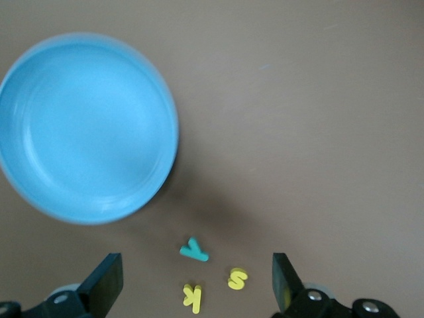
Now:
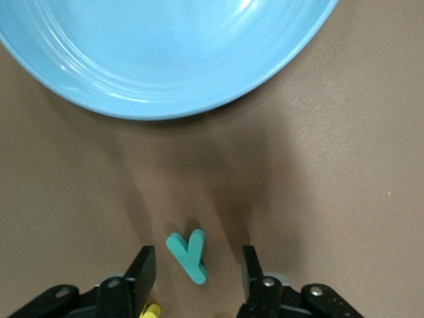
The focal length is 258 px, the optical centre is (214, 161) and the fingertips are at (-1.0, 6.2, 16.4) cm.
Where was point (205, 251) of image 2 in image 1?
[201, 244]
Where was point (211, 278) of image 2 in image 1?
[212, 255]
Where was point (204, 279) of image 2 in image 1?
[207, 257]
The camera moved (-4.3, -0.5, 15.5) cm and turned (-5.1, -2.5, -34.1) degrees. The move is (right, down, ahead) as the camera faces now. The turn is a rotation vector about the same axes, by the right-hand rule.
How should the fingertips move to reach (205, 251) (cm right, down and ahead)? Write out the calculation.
Same point in image 1: (201, 244)
Lens distortion: small
Without the rotation = (201, 244) rotated by (5.1, 2.5, 34.1) degrees = (175, 203)
Parallax in y = 203 - 251 = -48 px
Pixels from centre = 203 - 161 = 42 px
Depth = (focal length × move down - pixels from centre × move ahead) / parallax = (258 × (-0.5) - 42 × 15.5) / (-48) = (-129 - 651) / (-48) = -780 / (-48) = 16.2 cm
Right of the camera = (x - centre x) × depth / focal length = (205 - 214) × 16.2 / 258 = -0.6 cm
Down from the camera = (y - centre y) × depth / focal length = (251 - 161) × 16.2 / 258 = 5.7 cm
From the fingertips = (right, down, depth) - fingertips = (-0.6, 5.7, 16.2) - (-1.0, 6.2, 16.4) = (0.4, -0.5, -0.2) cm
Would the fingertips close on that exact spot? yes
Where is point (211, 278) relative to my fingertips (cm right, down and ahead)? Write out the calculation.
Same point in image 1: (212, 255)
Lens distortion: small
Without the rotation = (212, 255) rotated by (5.1, 2.5, 34.1) degrees = (178, 217)
Parallax in y = 217 - 278 = -61 px
Pixels from centre = 217 - 161 = 56 px
Depth = (focal length × move down - pixels from centre × move ahead) / parallax = (258 × (-0.5) - 56 × 15.5) / (-61) = (-129 - 868) / (-61) = -997 / (-61) = 16.3 cm
Right of the camera = (x - centre x) × depth / focal length = (211 - 214) × 16.3 / 258 = -0.2 cm
Down from the camera = (y - centre y) × depth / focal length = (278 - 161) × 16.3 / 258 = 7.4 cm
From the fingertips = (right, down, depth) - fingertips = (-0.2, 7.4, 16.3) - (-1.0, 6.2, 16.4) = (0.8, 1.2, -0.1) cm
Would the fingertips close on that exact spot? maybe
